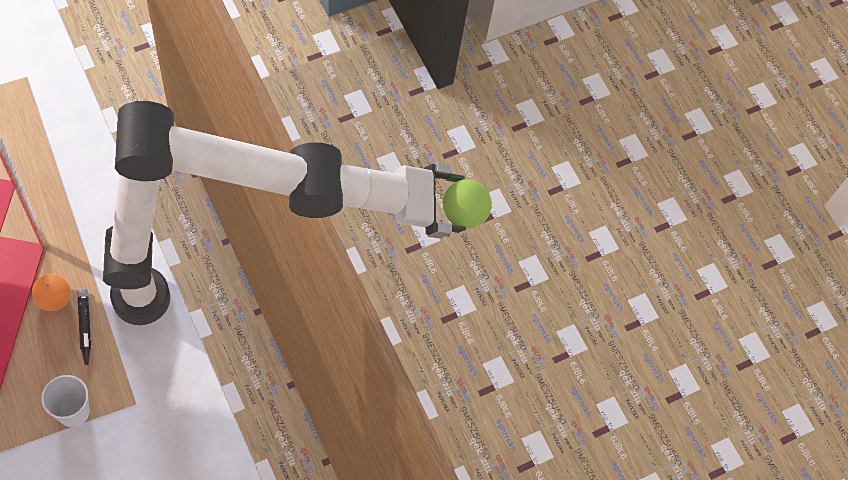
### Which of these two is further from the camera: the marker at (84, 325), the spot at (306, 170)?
The marker at (84, 325).

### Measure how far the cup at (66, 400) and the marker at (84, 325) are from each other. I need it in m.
0.13 meters.

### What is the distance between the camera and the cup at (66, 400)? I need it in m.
2.08 meters.

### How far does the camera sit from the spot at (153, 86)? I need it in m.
3.35 meters.

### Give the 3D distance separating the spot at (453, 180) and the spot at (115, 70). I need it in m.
1.72 meters.

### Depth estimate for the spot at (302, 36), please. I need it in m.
3.45 meters.

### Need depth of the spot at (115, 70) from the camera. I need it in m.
3.36 meters.

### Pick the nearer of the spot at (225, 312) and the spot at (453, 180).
The spot at (453, 180).

